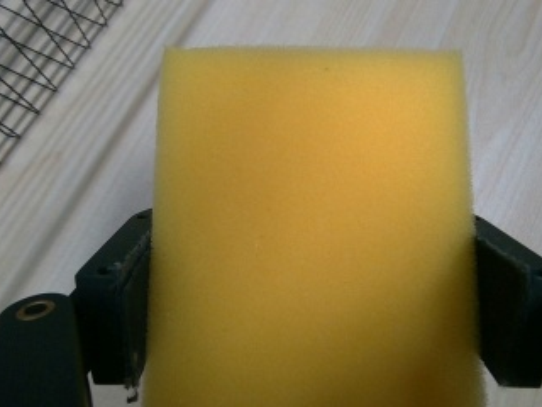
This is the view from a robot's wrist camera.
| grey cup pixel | not visible |
| pixel (442, 41) depth from viewpoint (centimetres) | 18.4 |
| sponge pixel | (309, 221) |
